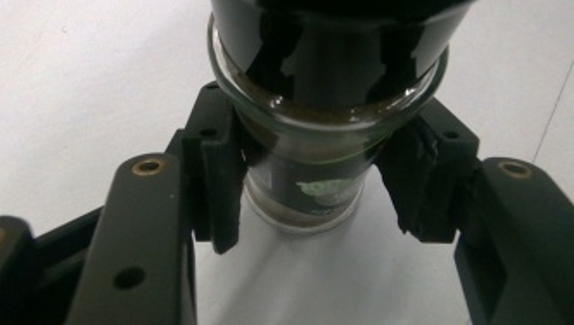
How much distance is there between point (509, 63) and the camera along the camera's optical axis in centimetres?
15.9

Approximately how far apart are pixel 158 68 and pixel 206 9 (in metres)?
0.038

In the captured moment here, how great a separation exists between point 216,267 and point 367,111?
89 mm

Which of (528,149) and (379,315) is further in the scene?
(528,149)

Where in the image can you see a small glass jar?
[310, 189]

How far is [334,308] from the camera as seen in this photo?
0.120m

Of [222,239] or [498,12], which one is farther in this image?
[498,12]

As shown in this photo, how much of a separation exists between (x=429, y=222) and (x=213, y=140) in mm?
40

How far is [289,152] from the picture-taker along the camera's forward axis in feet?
0.212

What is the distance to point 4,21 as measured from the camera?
165 millimetres

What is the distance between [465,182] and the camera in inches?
2.41

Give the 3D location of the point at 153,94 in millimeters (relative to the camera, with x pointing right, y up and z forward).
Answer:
(-54, 28, 151)

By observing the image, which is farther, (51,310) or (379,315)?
(379,315)

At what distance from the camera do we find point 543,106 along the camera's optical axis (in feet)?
0.492

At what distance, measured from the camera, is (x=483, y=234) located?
5.4cm

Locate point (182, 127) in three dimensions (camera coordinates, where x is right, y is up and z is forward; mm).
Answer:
(-40, 14, 145)

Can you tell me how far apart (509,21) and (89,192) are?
19.1 cm

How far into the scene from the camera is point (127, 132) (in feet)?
0.472
